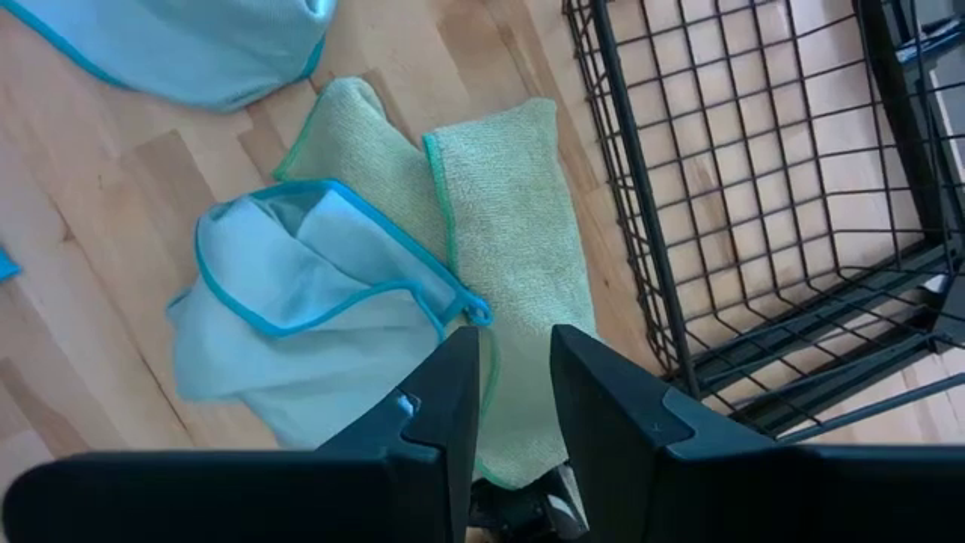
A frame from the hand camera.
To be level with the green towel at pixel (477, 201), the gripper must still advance 16.7 cm.
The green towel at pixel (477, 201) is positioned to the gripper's left.
